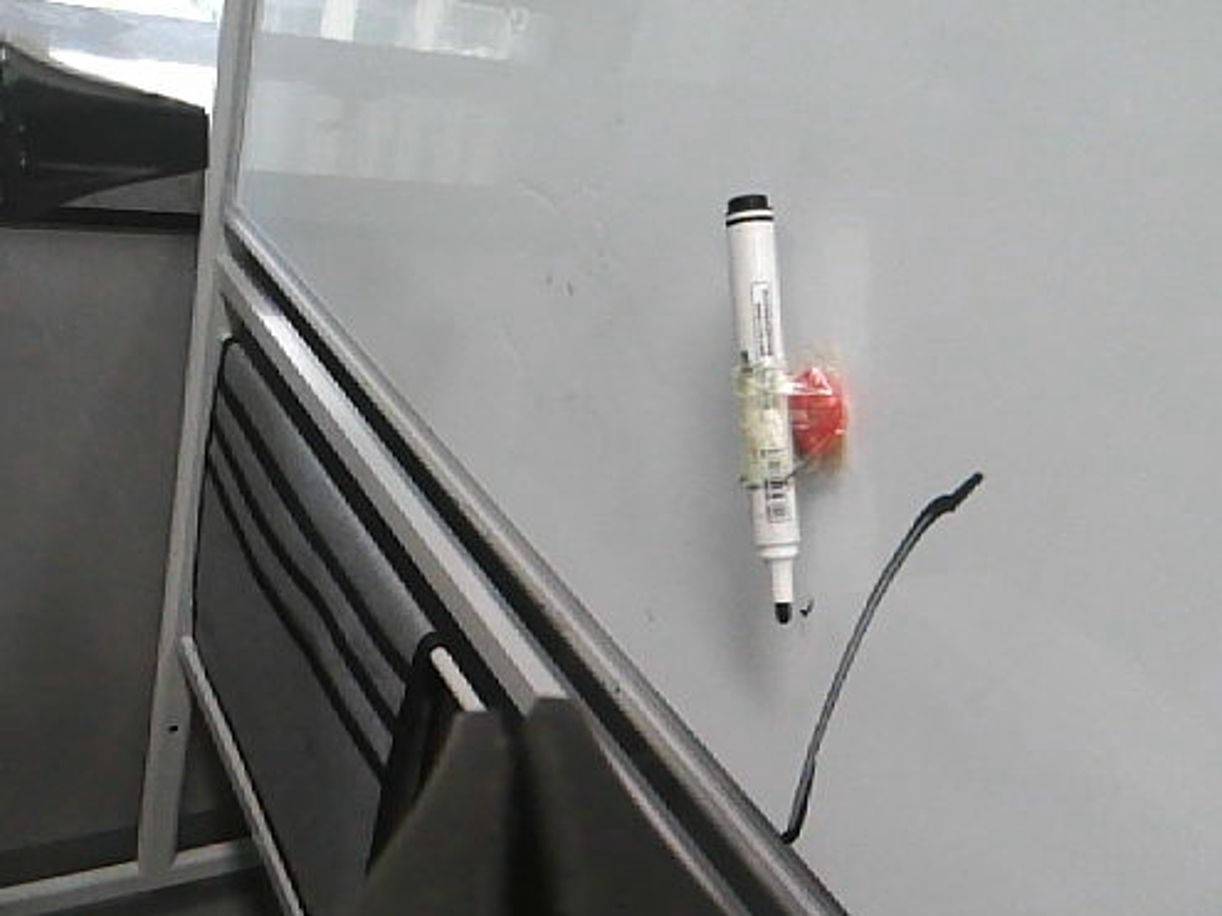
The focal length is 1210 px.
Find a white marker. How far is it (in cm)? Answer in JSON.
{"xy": [751, 228], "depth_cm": 38.6}
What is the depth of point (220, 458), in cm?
99.5
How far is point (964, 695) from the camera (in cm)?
35.2
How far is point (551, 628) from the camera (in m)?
0.541
